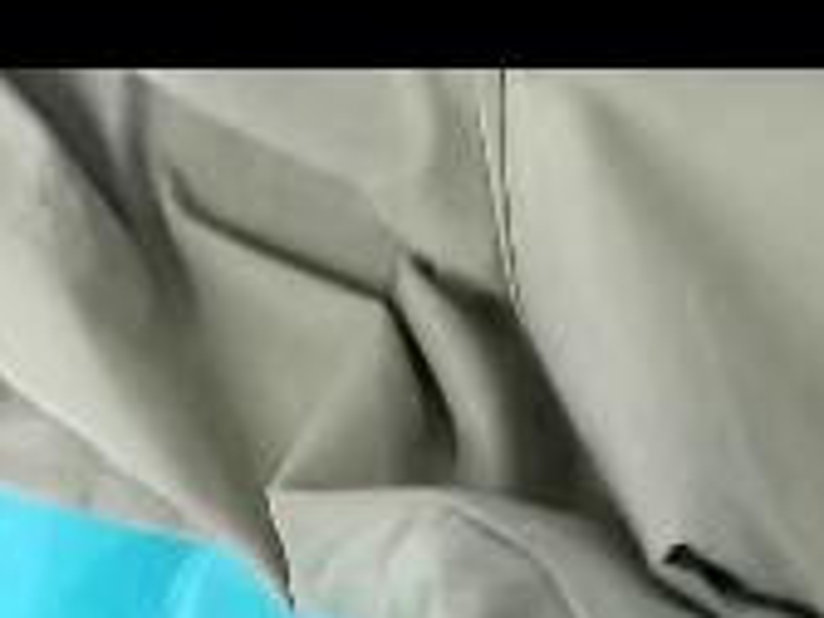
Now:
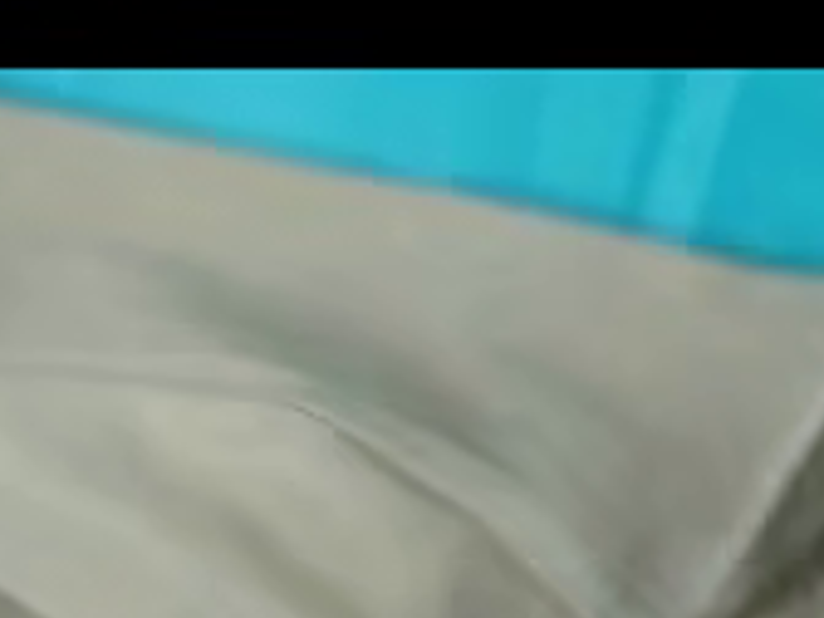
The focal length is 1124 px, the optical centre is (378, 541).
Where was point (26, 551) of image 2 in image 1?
out of view
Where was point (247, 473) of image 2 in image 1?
out of view
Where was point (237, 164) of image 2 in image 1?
out of view
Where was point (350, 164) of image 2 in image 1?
out of view
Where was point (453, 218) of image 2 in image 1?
out of view
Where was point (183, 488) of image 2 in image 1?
out of view
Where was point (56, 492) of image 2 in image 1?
out of view
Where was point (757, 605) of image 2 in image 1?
out of view
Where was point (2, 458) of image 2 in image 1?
out of view
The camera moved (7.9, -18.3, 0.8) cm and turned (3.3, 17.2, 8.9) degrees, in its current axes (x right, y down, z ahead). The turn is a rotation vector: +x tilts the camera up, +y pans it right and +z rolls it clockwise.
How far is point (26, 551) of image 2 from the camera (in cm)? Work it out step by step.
Same point in image 1: out of view, so can't triangulate
Depth by eye ~ 24.5 cm
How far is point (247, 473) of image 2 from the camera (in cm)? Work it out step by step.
Same point in image 1: out of view, so can't triangulate
Depth by eye ~ 22.4 cm
